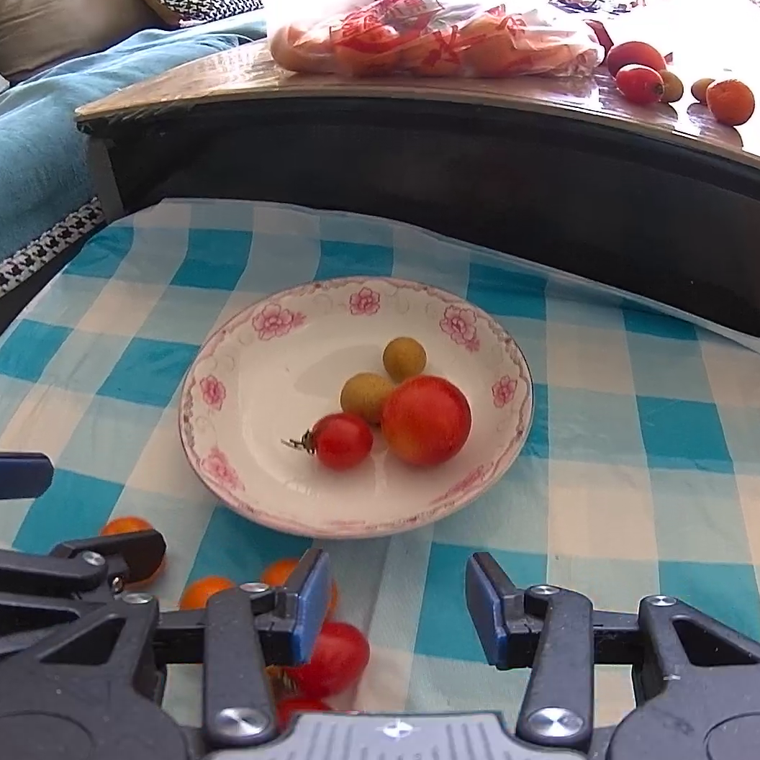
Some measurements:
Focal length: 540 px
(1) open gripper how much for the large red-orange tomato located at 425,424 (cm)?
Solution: About 4.3 cm across.
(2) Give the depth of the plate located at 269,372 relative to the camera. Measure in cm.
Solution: That's 31.5 cm.
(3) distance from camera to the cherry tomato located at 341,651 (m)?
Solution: Estimated at 0.198 m.
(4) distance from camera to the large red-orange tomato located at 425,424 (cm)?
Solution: It's 25.1 cm away.
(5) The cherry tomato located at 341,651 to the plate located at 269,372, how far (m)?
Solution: Best guess: 0.179 m.
